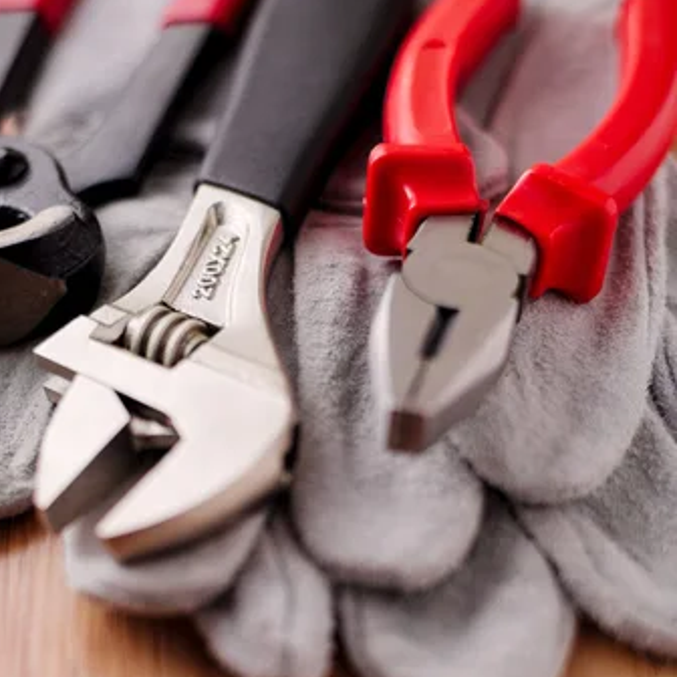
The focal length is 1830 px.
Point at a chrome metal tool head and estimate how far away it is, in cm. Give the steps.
Position in the image: (172, 391)
Edges: (111, 549), (248, 202)
Apparent size = sqrt((248 - 111)**2 + (549 - 202)**2) = 373 px
Actual size ~ 7.0 cm
Depth = focal length * actual size / apparent size = 1830 * 7.0 / 373 = 34.3 cm
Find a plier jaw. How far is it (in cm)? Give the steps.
Position in the image: (448, 325)
Edges: (399, 450), (480, 218)
Apparent size = sqrt((480 - 399)**2 + (450 - 218)**2) = 246 px
Actual size ~ 4.6 cm
Depth = focal length * actual size / apparent size = 1830 * 4.6 / 246 = 34.2 cm
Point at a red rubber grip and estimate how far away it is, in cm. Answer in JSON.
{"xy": [428, 103], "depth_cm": 38.4}
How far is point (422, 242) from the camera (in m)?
0.359
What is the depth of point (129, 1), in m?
0.468
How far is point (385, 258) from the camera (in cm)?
38.9
